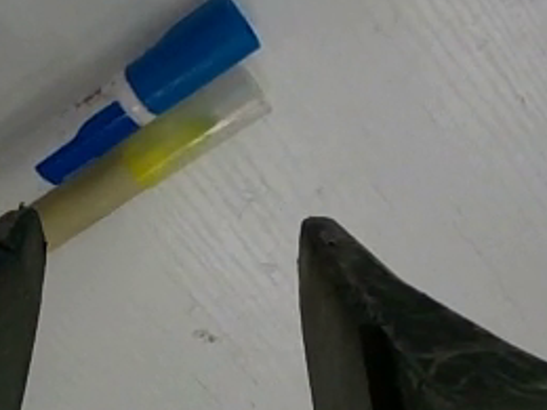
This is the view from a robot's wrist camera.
Could you estimate how far the yellow pen at x=158, y=154 is from the camera? (Unit: centimetres)
approximately 20.7 centimetres
Depth to the spot at x=200, y=379, please. (Unit: centimetres)
approximately 25.2 centimetres
quick q: the spot at x=198, y=223 under 10 centimetres from the cam?
no
does the blue-capped pen at x=150, y=83 sit further than 8 centimetres away from the lens
yes
please estimate depth for the spot at x=22, y=364
(Unit: centimetres)
approximately 13.3 centimetres
Quick one: depth of the spot at x=375, y=234? (Unit: centimetres)
approximately 23.3 centimetres
If you stretched a string from the spot at x=198, y=223 straight to the spot at x=375, y=234, how long would it be? (Unit: centimetres)
approximately 4.9 centimetres
Report the depth value at the spot at x=120, y=91. (Unit: centimetres)
approximately 19.6 centimetres
